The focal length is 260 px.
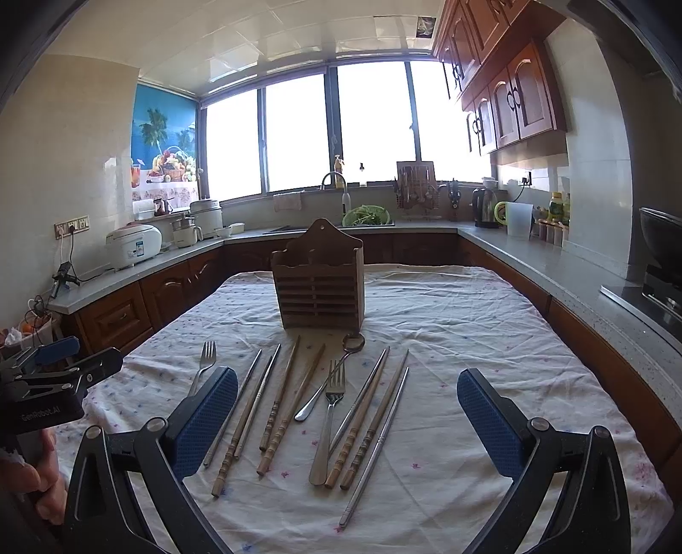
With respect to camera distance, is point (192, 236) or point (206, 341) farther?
point (192, 236)

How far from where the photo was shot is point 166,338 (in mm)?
433

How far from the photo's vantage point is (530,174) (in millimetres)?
1220

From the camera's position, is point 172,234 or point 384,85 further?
point 384,85

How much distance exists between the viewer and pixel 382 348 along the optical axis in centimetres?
38.3

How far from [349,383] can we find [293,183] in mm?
2129

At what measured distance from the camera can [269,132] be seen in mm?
1975

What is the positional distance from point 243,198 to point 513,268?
214.2cm

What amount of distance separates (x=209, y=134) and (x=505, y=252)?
2698 mm

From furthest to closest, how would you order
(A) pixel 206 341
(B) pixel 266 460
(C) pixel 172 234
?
(C) pixel 172 234 → (A) pixel 206 341 → (B) pixel 266 460

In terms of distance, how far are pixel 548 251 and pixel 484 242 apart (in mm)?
260

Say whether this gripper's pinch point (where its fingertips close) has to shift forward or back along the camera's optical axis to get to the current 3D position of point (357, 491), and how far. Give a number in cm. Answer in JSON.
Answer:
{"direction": "forward", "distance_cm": 4.1}

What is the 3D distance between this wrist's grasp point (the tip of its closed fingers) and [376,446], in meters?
0.141

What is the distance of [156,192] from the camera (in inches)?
62.27

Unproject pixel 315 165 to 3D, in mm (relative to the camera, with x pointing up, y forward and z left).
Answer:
(1068, 2020, 265)

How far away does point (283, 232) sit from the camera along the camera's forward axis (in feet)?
4.977

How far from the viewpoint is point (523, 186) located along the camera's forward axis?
134.2 centimetres

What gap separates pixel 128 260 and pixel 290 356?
1.281m

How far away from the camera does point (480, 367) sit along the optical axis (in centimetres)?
30.8

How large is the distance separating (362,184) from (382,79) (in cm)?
101.5

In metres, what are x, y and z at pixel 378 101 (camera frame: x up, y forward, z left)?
(1.584, 1.743, -0.265)

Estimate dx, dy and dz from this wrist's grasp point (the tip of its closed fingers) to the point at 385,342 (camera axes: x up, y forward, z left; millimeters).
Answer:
(-41, 270, -59)

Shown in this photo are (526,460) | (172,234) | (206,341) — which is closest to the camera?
(526,460)

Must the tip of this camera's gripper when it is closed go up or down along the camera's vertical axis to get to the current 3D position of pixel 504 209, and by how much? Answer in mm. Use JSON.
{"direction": "up", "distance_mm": 405}

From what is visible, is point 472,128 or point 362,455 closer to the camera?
point 362,455

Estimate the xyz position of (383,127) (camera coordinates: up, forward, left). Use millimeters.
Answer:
(1340, 1820, -298)

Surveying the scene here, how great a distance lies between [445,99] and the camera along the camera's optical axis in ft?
5.152
